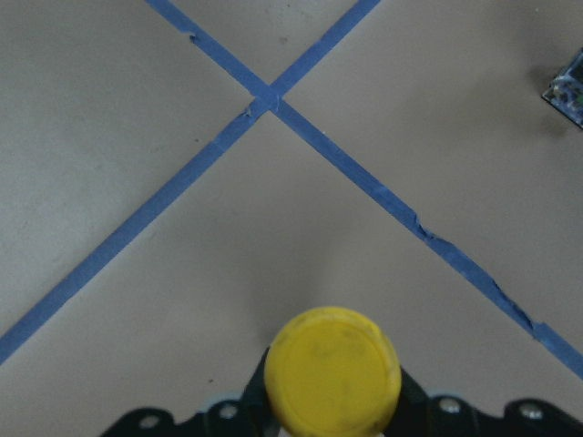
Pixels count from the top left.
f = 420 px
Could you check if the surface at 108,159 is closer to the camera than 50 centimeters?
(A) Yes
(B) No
A
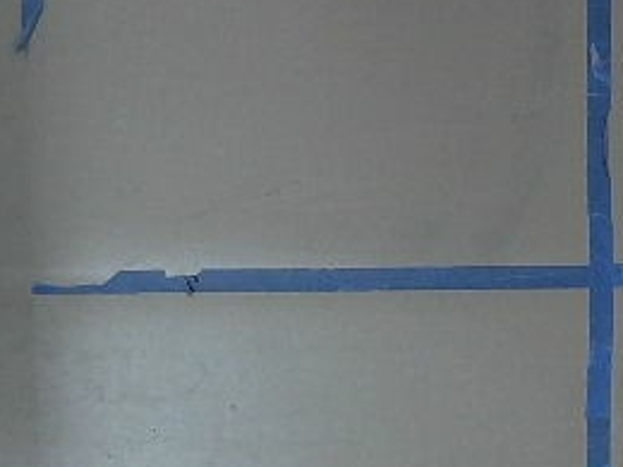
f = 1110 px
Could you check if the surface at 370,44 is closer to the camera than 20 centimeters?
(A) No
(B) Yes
A
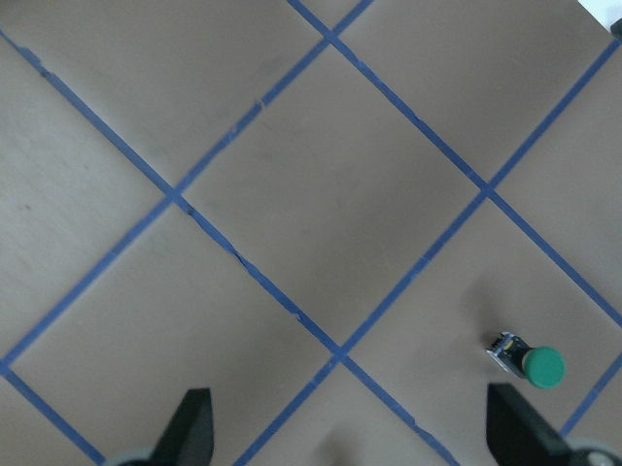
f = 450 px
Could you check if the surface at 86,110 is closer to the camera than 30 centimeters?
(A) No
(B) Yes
A
